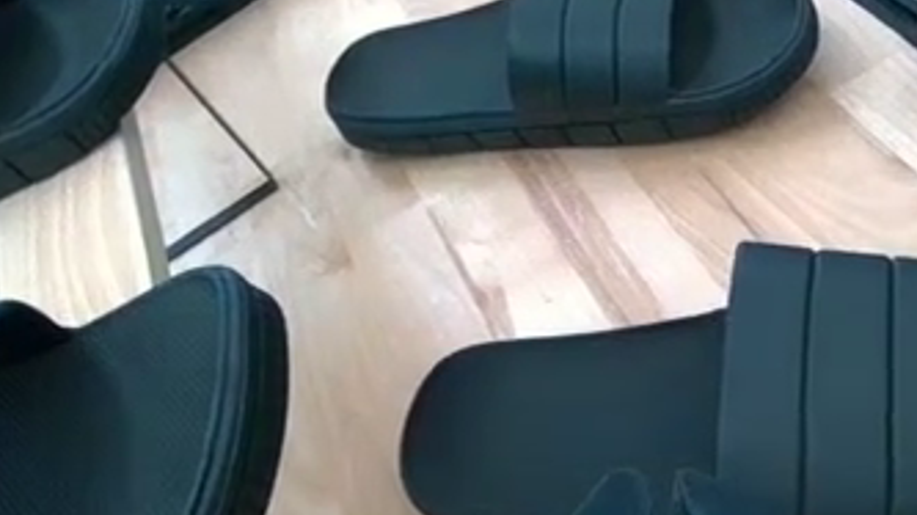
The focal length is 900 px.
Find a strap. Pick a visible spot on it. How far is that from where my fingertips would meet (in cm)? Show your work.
Where the fingertips would meet: pixel (654, 501), depth ≈ 11.0 cm
Strap: pixel (593, 6), depth ≈ 40.2 cm
Forward = object depth - fingertip depth = 40.2 - 11.0 = 29.2 cm
Right of the fingertips ≈ 0.0 cm
Down from the fingertips ≈ -17.2 cm
Distance = √(forward² + right² + down²) = √(29.2² + 0.0² + (-17.2)²) = 33.9 cm
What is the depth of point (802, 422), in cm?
25.5
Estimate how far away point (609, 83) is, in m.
0.40
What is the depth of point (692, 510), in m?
0.09
